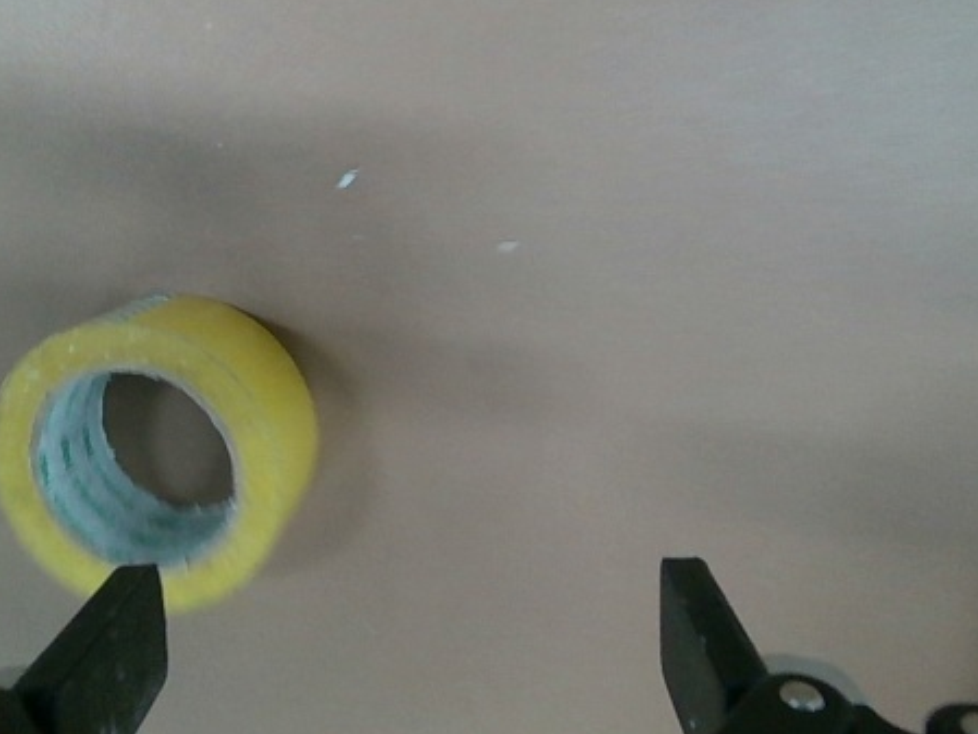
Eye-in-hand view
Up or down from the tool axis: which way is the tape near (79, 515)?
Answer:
down
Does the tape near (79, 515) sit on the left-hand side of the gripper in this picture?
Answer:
Yes
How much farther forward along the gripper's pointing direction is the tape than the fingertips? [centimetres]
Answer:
15.0
